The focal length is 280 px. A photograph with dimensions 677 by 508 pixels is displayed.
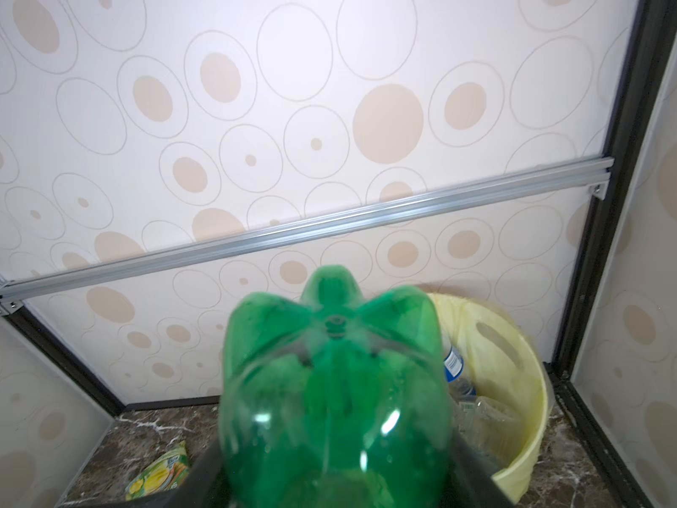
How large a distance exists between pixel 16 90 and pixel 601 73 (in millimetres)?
836

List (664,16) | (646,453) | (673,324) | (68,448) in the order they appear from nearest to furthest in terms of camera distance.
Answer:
(664,16), (673,324), (646,453), (68,448)

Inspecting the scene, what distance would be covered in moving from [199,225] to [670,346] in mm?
761

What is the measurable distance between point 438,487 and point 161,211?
0.587 meters

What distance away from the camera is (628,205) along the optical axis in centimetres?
43.2

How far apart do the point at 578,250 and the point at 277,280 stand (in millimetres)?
573

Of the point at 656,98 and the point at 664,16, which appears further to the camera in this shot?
the point at 656,98

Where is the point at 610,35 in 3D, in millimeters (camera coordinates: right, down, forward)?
(343, -258, 356)

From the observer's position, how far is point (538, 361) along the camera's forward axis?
34.1 cm

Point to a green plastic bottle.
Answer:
[331,396]

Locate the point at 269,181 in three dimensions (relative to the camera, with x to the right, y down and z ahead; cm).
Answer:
(-11.7, -11.6, 48.1)

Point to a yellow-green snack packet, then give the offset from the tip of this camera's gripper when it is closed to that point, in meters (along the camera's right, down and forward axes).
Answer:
(161, 477), offset (-0.038, -0.003, -0.032)

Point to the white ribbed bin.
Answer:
[529,439]

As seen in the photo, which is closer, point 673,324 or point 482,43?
point 482,43

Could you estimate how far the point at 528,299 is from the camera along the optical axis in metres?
0.580

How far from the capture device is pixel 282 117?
42.6 cm

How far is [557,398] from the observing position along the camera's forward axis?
0.600 meters

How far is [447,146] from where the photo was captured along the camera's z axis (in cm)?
43.6

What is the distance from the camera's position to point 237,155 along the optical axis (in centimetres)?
46.0

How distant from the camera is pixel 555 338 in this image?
0.628 metres
